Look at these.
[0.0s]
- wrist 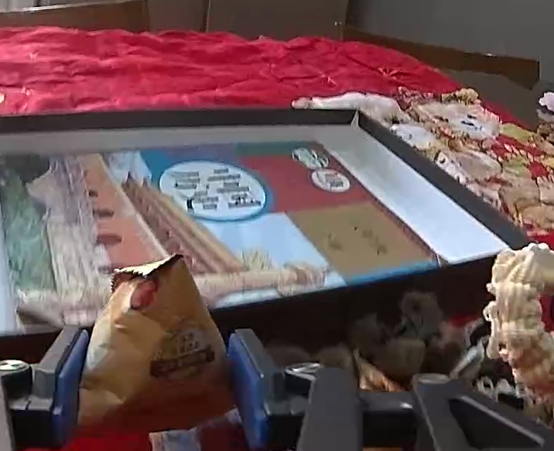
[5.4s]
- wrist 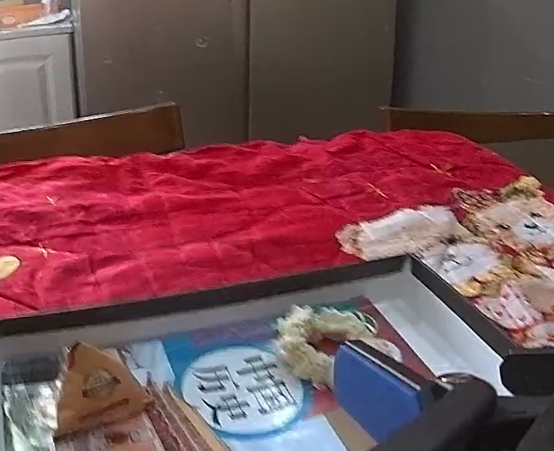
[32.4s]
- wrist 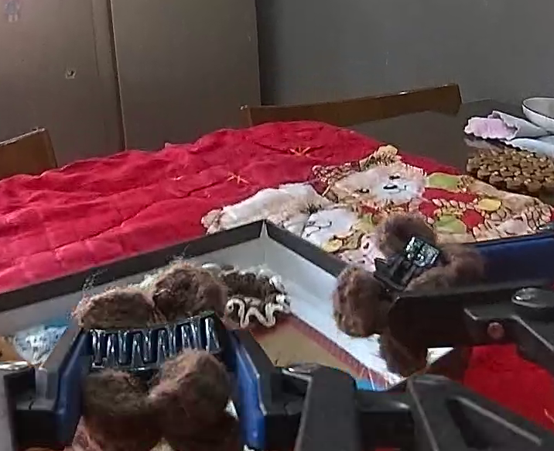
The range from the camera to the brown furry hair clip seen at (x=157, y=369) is 0.134 m.
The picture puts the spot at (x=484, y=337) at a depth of 0.163 m.
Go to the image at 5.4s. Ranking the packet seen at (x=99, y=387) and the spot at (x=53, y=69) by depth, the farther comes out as the spot at (x=53, y=69).
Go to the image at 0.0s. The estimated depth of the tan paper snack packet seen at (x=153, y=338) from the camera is 0.133 m.
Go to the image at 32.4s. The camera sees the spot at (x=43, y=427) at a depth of 0.098 m.
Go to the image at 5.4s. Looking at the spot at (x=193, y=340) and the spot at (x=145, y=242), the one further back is the spot at (x=145, y=242).
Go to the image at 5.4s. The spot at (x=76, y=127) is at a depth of 0.778 m.
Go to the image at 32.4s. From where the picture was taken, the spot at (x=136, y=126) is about 1.593 m away.
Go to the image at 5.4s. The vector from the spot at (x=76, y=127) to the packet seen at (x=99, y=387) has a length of 0.575 m.
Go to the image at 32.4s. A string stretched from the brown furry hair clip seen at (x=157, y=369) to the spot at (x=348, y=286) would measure 0.083 m.
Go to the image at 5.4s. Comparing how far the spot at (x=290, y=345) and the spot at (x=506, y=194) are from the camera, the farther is the spot at (x=506, y=194).
